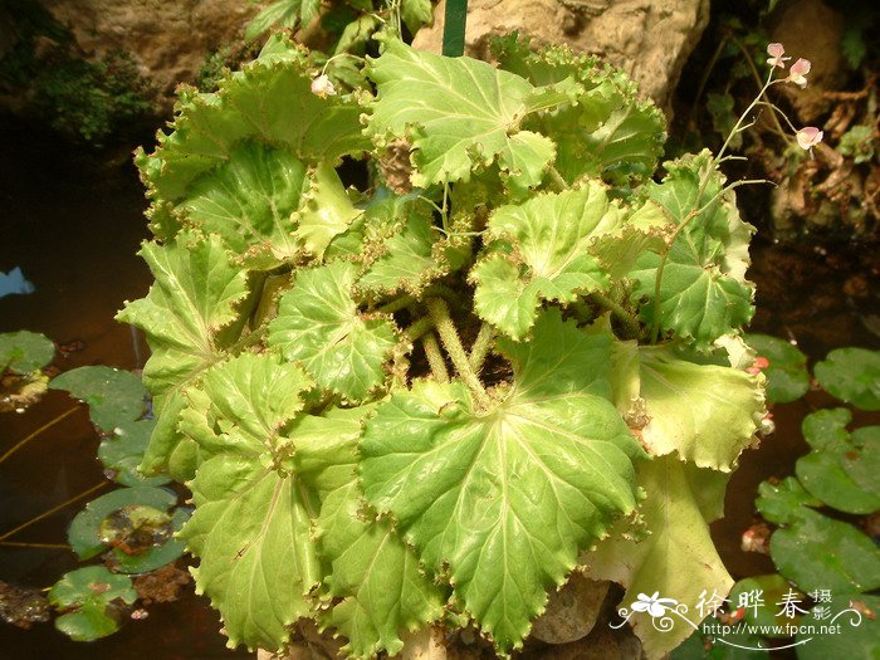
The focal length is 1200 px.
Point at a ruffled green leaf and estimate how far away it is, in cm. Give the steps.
Position in the image: (497, 485)
Endpoints: (361, 475), (632, 493)
Apparent span = √((632 - 361)² + (493 - 475)²) = 272 px
Real span ≈ 15.3 cm
Distance = focal length × real span / apparent span = 1200 × 15.3 / 272 = 67.5 cm
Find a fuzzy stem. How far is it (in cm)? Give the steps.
Position in the image: (455, 348)
Endpoints: (430, 298), (484, 405)
Apparent span = √((484 - 430)² + (405 - 298)²) = 120 px
Real span ≈ 7.6 cm
Distance = focal length × real span / apparent span = 1200 × 7.6 / 120 = 76.0 cm
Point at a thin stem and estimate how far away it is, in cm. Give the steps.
Position in the image: (673, 242)
Endpoints: (651, 342), (734, 181)
Apparent span = √((734 - 651)² + (342 - 181)²) = 181 px
Real span ≈ 11.4 cm
Distance = focal length × real span / apparent span = 1200 × 11.4 / 181 = 75.6 cm
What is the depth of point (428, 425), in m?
0.68
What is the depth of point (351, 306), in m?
0.76
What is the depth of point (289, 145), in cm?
82.8
